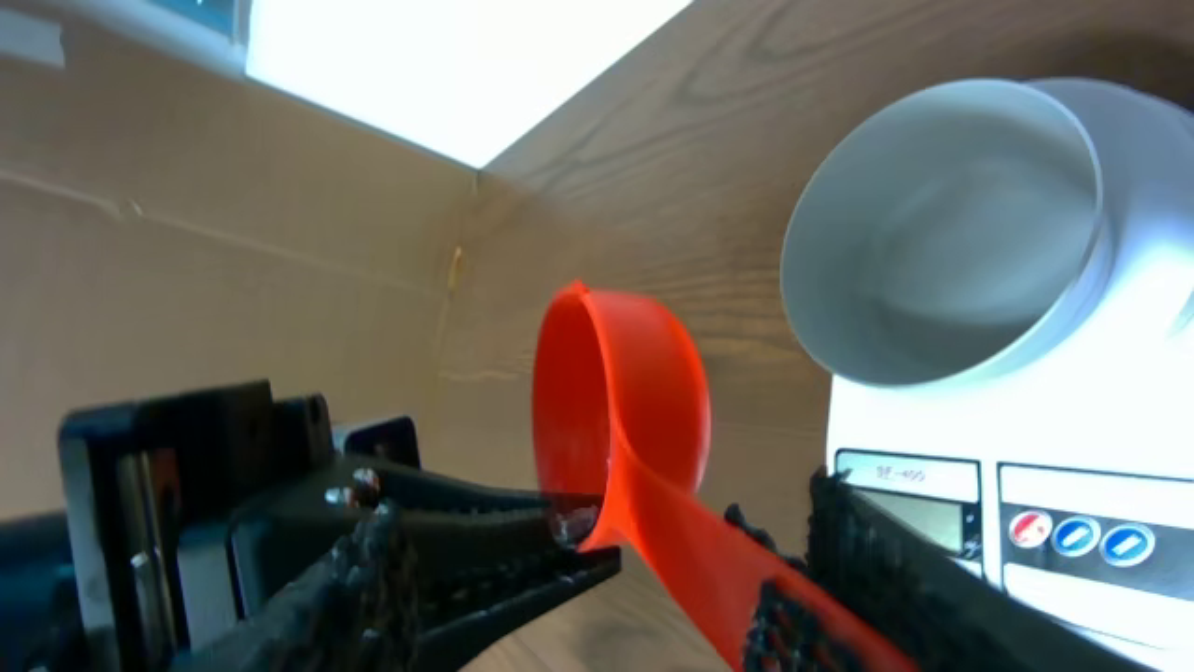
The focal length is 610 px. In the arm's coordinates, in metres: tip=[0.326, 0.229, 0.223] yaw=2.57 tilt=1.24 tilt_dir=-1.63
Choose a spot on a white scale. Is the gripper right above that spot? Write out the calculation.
White scale: at (1030, 465)
Going straight down, the gripper lands at: (675, 567)
Offset right in the image ≈ -0.007 m (measured in the arm's xy plane; from this camera angle, the point appears right of the landing spot)
Offset up in the image ≈ 0.056 m
Image right, in the arm's axes = (cos(yaw), sin(yaw)) = (cos(2.57), sin(2.57)) = (-0.841, 0.541)
Image up, in the arm's axes = (-sin(yaw), cos(yaw)) = (-0.541, -0.841)
Move = offset right × image right + offset up × image up = -0.007 × (-0.841, 0.541) + 0.056 × (-0.541, -0.841) = (-0.024, -0.051) m
New position = tip + move = (0.326, 0.229) + (-0.024, -0.051) = (0.302, 0.178) m
Length of the move = √((-0.024)² + (-0.051)²) = 0.056 m
Lined up (within 0.02 m)? 0.056 ≥ 0.02, so no
